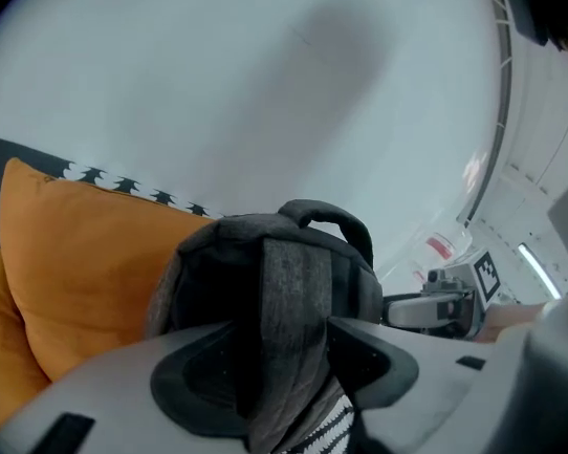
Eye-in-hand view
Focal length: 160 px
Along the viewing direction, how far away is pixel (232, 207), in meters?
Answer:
Depth: 0.327 meters.
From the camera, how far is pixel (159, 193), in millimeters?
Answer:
238 millimeters or so.
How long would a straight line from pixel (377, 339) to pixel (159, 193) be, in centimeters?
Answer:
Approximately 33.6 centimeters.
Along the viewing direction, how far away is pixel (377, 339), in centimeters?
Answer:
5.1 centimeters from the camera.
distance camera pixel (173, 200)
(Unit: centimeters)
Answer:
25.2 centimeters or so.
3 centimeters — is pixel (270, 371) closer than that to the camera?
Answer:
no
